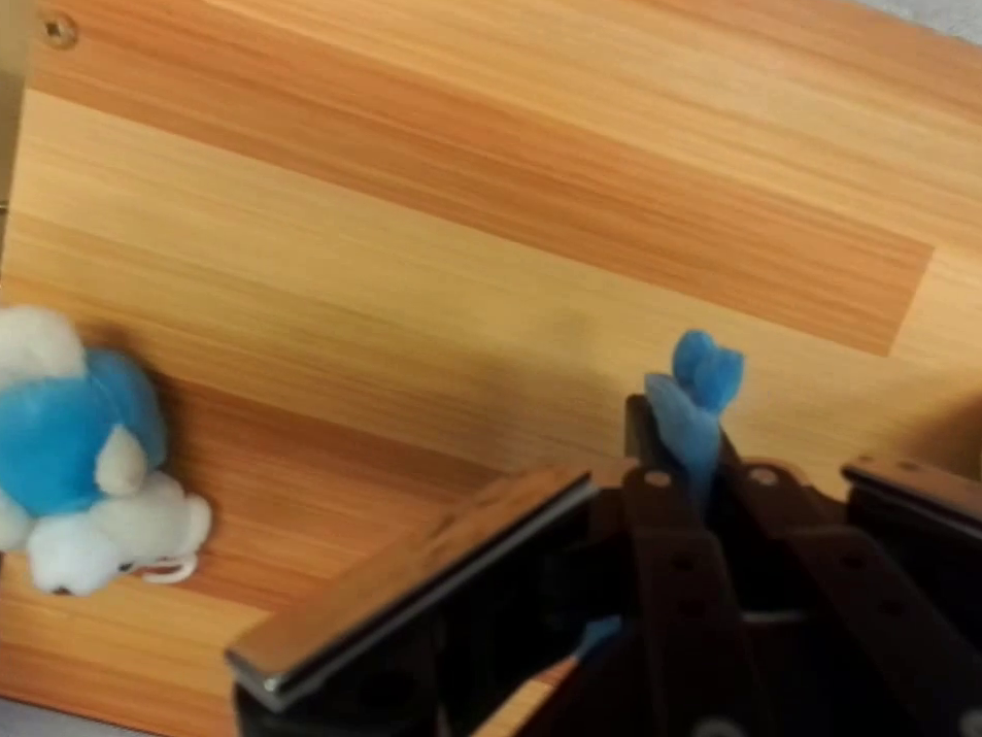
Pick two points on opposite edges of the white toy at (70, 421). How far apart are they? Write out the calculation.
True span ≈ 6.6 cm
Opposite edges: (47, 310), (104, 585)
Span in pixels = √((104 − 47)² + (585 − 310)²) = 281 px
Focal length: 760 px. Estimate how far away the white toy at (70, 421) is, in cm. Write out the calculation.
Distance from the camera = focal length × true span / span in pixels = 760 × 6.6 / 281 = 17.9 cm
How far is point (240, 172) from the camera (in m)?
0.191
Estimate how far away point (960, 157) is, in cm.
19.0
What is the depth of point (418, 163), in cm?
19.0
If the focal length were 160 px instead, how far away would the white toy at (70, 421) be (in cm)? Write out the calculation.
Distance from the camera = focal length × true span / span in pixels = 160 × 6.6 / 281 = 3.8 cm
